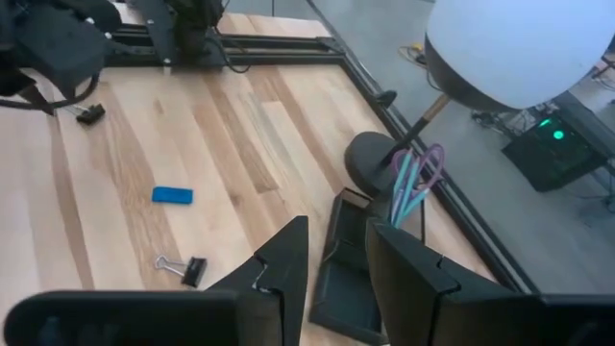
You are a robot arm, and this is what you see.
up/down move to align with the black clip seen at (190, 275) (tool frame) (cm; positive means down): 18.4
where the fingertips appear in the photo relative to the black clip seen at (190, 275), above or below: above
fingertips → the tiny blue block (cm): 36.4
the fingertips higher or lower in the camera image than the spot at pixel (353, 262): higher
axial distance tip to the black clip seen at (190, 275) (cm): 20.7
